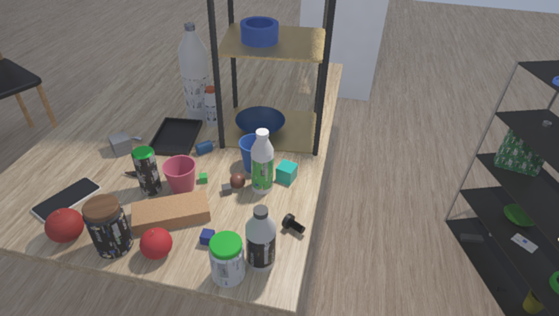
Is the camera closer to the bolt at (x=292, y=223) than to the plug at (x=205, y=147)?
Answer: Yes.
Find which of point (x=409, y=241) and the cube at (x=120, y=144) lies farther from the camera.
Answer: Point (x=409, y=241).
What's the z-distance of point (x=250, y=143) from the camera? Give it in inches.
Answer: Roughly 42.6 in.
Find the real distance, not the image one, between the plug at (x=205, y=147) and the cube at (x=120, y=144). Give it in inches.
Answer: Roughly 9.4 in.
